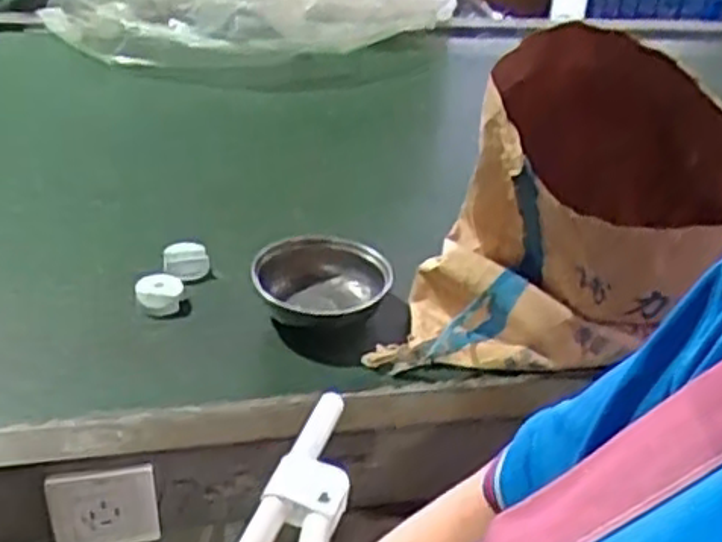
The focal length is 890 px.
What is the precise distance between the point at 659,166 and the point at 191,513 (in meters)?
0.572

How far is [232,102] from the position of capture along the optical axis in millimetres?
1461

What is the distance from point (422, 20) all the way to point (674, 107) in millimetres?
874

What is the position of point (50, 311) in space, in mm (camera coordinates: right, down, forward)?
(-330, 44, 960)

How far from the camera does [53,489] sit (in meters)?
0.764

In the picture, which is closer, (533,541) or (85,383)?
(533,541)

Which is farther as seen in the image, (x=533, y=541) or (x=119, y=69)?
(x=119, y=69)

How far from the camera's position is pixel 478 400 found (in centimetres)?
84.4

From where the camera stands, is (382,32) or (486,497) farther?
(382,32)

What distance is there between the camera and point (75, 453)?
76.9 centimetres

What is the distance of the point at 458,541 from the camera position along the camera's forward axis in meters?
0.411

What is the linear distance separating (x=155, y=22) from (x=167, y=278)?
0.739 m

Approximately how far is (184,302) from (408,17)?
89.1cm

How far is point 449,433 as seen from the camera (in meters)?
0.816

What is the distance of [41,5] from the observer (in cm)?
186.1

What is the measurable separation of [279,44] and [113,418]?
88.8 cm

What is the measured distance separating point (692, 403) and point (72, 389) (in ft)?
2.246

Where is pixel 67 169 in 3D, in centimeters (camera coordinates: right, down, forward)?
(-40.2, -13.9, 123.8)

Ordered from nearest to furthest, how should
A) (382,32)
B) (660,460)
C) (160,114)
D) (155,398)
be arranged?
(660,460) < (155,398) < (160,114) < (382,32)

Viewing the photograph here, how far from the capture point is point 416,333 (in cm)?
91.4

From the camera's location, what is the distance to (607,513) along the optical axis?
0.841 ft

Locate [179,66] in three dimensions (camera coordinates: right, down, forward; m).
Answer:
(-0.304, -0.344, 1.515)

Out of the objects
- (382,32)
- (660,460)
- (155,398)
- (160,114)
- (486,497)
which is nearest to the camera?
(660,460)
